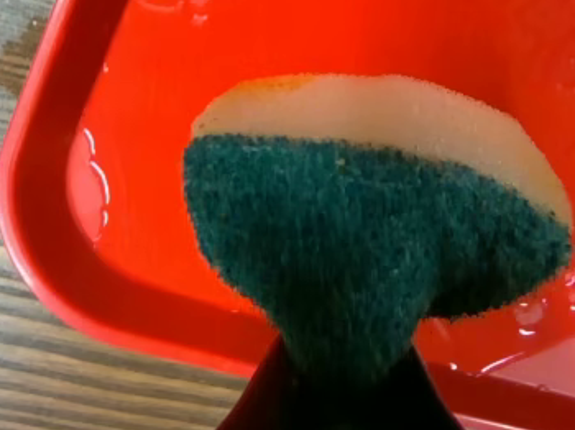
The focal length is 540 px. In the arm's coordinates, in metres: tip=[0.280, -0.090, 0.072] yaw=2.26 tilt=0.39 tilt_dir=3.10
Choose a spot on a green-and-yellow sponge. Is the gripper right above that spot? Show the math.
Green-and-yellow sponge: pixel (370, 215)
Where the gripper would land: (276, 201)
Error right in the picture ≈ -0.003 m
Error up in the picture ≈ 0.028 m (measured in the arm's xy plane; from this camera angle, the point appears below the landing spot)
Picture right, in the arm's axes = (cos(yaw), sin(yaw)) = (cos(2.26), sin(2.26)) = (-0.636, 0.772)
Picture up, in the arm's axes = (-sin(yaw), cos(yaw)) = (-0.772, -0.636)
Move = error right · picture right + error up · picture up = -0.003 · (-0.636, 0.772) + 0.028 · (-0.772, -0.636) = (-0.020, -0.020) m
New position = tip + move = (0.280, -0.090) + (-0.020, -0.020) = (0.260, -0.110) m
Length of the move = √((-0.020)² + (-0.020)²) = 0.028 m
Lined up (within 0.02 m)? 0.028 ≥ 0.02, so no
